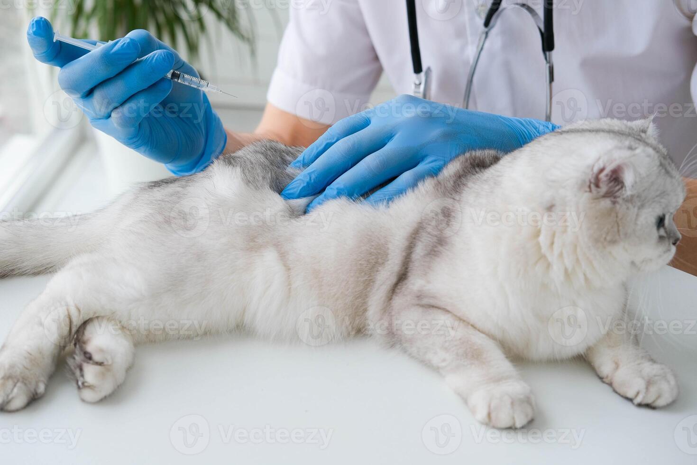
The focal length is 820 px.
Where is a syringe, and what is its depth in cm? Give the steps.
Location: (169, 75)
Endpoints: (53, 35), (235, 97)
Apparent size = √((235 - 53)² + (97 - 35)²) = 192 px
Physical size ≈ 12.2 cm
Distance = focal length × physical size / apparent size = 820 × 12.2 / 192 = 52.1 cm
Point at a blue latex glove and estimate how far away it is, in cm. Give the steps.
Location: (400, 148)
Endpoints: (281, 194), (554, 125)
Apparent size = √((554 - 281)² + (194 - 125)²) = 282 px
Physical size ≈ 17.7 cm
Distance = focal length × physical size / apparent size = 820 × 17.7 / 282 = 51.5 cm
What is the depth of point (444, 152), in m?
0.52
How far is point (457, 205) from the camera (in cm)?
45.6
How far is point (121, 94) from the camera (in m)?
0.50
